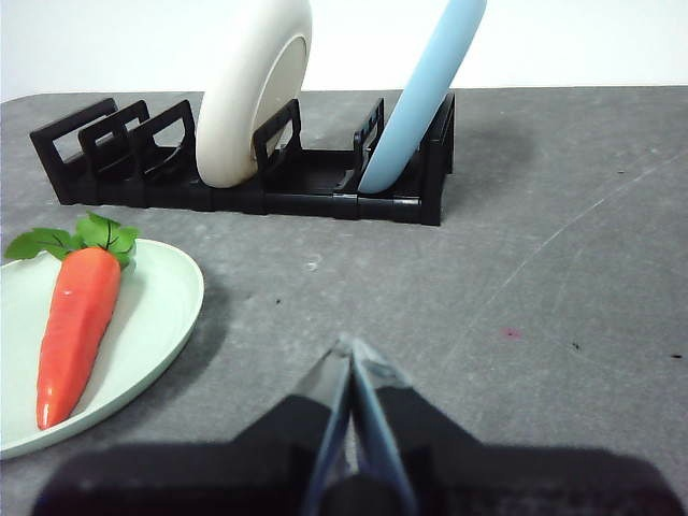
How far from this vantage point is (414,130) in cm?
35.2

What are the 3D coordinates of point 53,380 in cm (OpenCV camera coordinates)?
(-16.6, 6.8, 26.9)

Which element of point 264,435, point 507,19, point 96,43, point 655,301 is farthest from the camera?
point 96,43

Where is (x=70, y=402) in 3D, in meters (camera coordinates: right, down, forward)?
(-0.155, 0.081, 0.268)

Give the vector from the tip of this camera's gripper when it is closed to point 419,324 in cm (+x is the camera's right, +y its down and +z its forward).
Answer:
(4.4, 1.8, 18.0)

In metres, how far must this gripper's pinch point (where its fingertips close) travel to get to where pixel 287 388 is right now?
0.159

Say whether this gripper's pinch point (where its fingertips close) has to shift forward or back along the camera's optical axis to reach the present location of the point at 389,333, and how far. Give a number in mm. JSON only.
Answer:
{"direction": "forward", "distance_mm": 176}

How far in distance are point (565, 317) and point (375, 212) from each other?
183 mm

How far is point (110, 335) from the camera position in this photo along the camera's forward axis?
0.325m

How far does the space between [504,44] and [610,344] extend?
53.3 centimetres

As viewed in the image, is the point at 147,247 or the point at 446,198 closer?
the point at 147,247

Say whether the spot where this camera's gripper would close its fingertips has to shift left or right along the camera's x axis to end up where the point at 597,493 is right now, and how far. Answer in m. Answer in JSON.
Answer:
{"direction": "right", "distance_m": 0.027}

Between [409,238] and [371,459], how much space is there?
1.020 ft

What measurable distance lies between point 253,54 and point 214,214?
161 mm

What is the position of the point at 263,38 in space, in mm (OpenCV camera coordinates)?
(-67, -164, 366)

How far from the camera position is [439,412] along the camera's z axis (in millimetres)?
92

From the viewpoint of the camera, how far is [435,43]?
1.044 ft

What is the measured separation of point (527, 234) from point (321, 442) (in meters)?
0.344

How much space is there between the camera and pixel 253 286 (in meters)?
0.365

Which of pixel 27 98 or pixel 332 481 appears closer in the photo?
pixel 332 481

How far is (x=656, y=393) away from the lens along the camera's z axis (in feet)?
0.834

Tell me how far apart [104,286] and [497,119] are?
1.590 ft

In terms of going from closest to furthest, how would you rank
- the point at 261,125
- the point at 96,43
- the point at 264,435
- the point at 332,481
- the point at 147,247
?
the point at 264,435 < the point at 332,481 < the point at 147,247 < the point at 261,125 < the point at 96,43

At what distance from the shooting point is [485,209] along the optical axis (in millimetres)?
429

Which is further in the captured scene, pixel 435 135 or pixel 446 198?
pixel 446 198

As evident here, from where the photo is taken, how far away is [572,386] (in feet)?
0.863

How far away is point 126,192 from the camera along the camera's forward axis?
0.486 m
